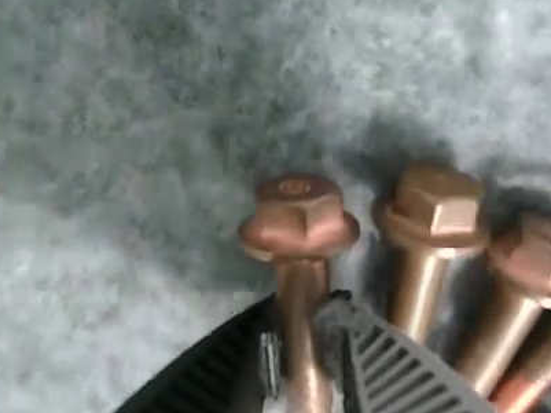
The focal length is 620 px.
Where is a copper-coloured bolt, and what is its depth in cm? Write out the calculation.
Location: (433, 222)
Opposite edges: (375, 214), (449, 262)
Apparent size = √((449 - 375)² + (262 - 214)²) = 88 px
Physical size ≈ 1.5 cm
Distance = focal length · physical size / apparent size = 620 · 1.5 / 88 = 10.6 cm
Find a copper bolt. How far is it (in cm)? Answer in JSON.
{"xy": [539, 263], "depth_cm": 10.6}
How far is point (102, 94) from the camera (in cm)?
10.8
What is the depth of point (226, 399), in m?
0.101
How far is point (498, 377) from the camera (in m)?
0.121
